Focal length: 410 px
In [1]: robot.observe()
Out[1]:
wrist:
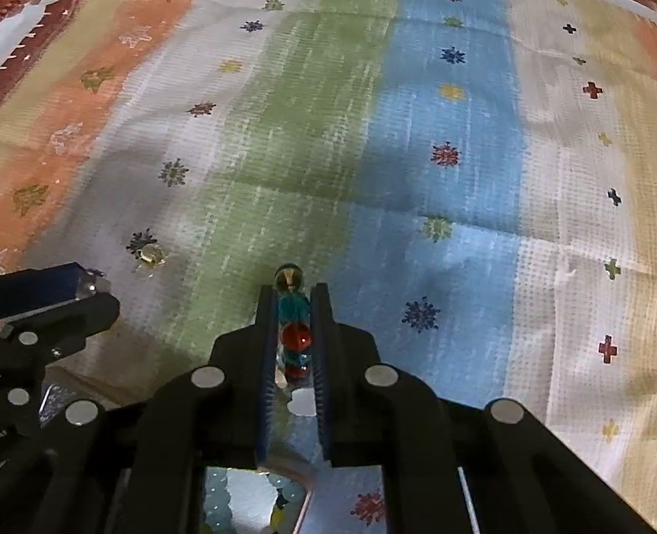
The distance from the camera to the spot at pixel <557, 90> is 0.301 meters.
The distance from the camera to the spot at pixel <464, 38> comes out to 0.327 meters.
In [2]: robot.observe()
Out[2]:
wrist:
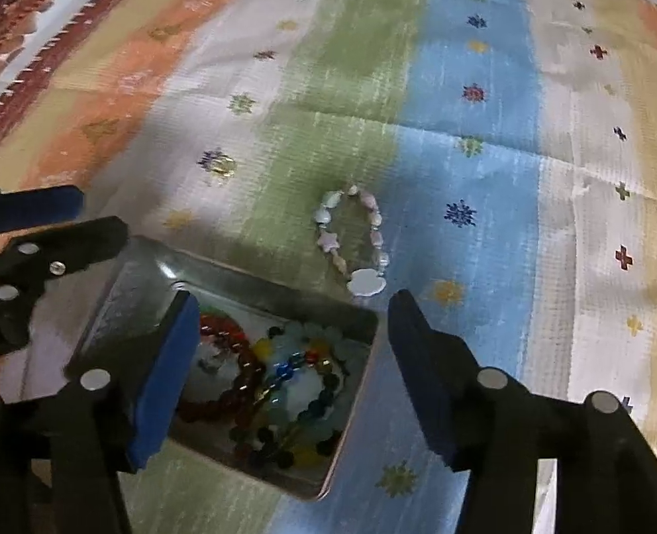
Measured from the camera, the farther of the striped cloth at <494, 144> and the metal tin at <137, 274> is the striped cloth.
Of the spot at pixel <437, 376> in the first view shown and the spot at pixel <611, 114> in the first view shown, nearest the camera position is the spot at pixel <437, 376> in the first view shown.
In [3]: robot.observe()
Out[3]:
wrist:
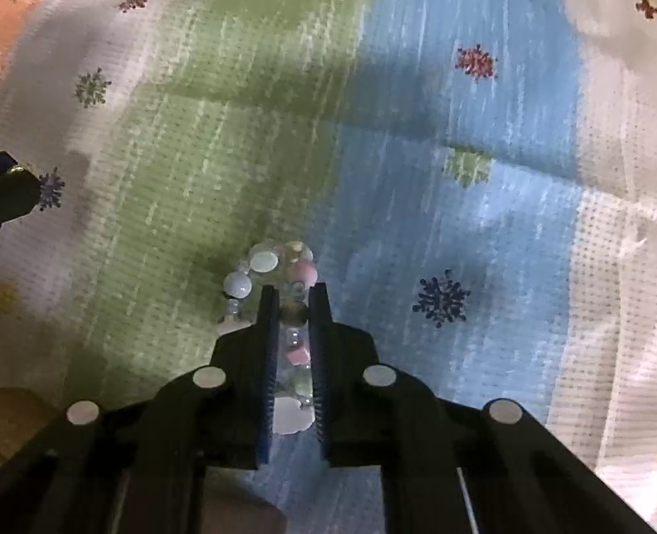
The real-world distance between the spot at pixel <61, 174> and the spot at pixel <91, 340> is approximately 0.083 meters.
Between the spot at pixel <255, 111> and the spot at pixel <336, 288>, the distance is 0.085 meters.
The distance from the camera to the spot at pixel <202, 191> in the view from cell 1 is 0.275 meters.
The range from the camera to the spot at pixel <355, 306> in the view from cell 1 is 0.246 meters.
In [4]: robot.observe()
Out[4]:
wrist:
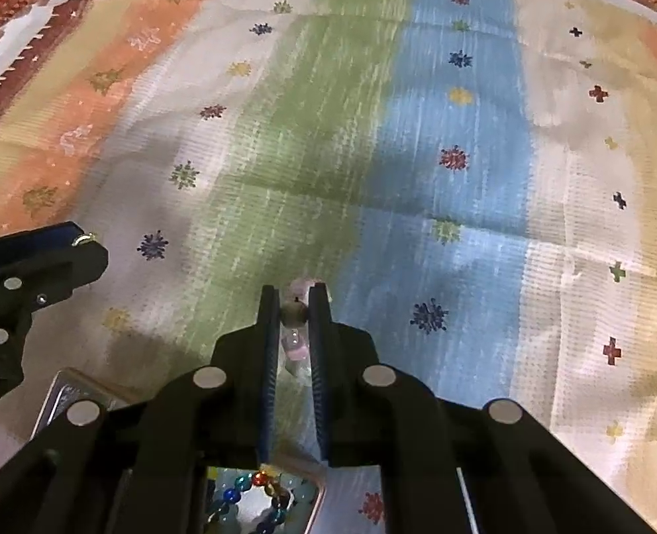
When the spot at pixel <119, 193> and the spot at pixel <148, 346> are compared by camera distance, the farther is the spot at pixel <119, 193>.
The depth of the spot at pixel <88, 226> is 0.272 meters.
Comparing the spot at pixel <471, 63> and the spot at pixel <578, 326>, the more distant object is the spot at pixel <471, 63>.
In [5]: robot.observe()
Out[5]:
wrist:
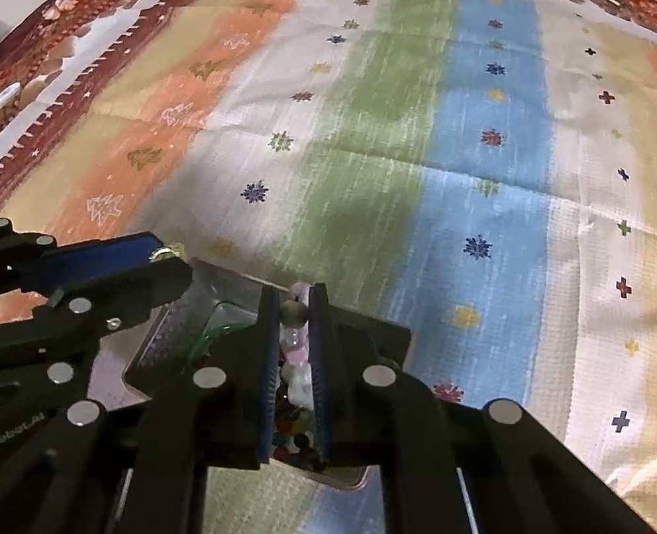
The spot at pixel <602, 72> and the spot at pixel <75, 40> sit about 0.794 meters from each other.
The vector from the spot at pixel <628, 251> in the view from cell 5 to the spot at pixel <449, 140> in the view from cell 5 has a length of 0.198 meters.
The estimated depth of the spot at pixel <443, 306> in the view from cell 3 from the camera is 0.159 meters.
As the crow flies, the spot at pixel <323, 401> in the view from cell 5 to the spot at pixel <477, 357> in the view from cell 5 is 0.216 meters.
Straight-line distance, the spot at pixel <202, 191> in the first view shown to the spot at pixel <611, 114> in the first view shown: 0.361 meters.
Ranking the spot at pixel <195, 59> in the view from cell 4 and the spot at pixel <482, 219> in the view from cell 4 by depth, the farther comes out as the spot at pixel <195, 59> in the view from cell 4.
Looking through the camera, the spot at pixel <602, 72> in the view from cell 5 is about 0.389 meters away.
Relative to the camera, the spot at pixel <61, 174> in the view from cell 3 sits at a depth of 0.165 meters.
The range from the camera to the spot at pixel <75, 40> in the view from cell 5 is 0.497 meters.
